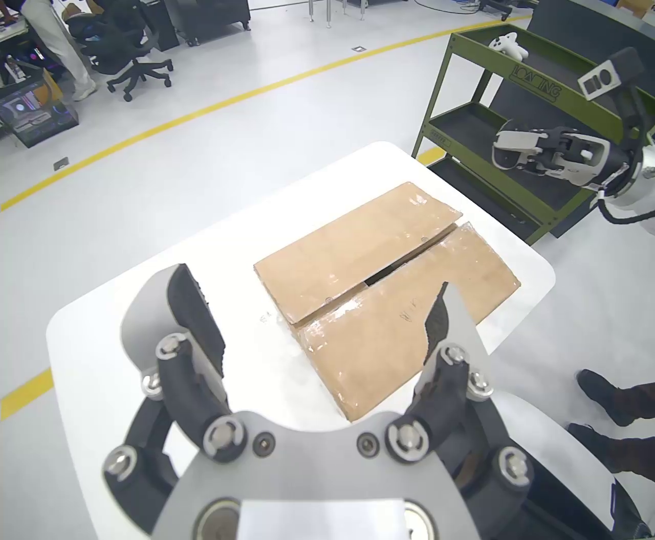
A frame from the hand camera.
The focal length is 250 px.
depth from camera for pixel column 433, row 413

6.5 cm.

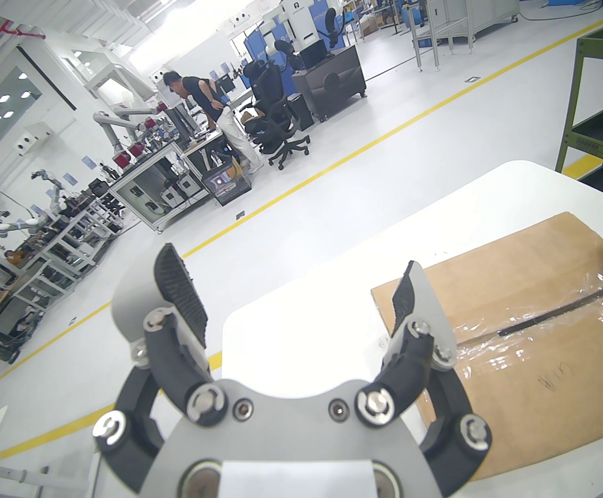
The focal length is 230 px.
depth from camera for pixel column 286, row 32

297.1 cm.

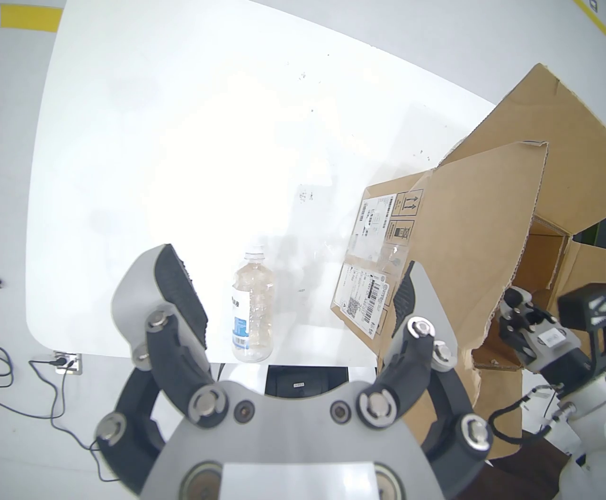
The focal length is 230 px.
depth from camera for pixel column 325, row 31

35.9 cm.

